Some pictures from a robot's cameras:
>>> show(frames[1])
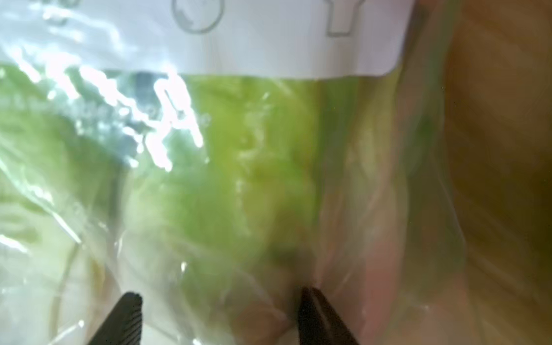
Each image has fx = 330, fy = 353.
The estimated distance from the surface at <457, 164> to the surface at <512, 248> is 41 millimeters.
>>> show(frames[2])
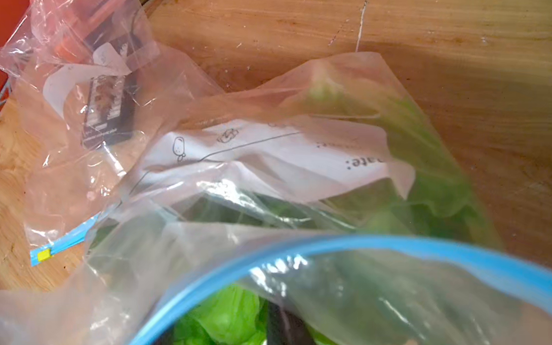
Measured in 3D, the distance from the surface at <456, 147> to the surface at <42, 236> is 400 millimeters.
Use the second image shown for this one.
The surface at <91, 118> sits 331 millimeters from the camera.
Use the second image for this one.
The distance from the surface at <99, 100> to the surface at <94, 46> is 60 millimeters.
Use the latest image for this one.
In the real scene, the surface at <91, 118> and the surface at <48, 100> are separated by 59 millimeters, point to point.
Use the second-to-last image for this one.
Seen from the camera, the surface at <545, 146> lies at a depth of 176 millimeters.
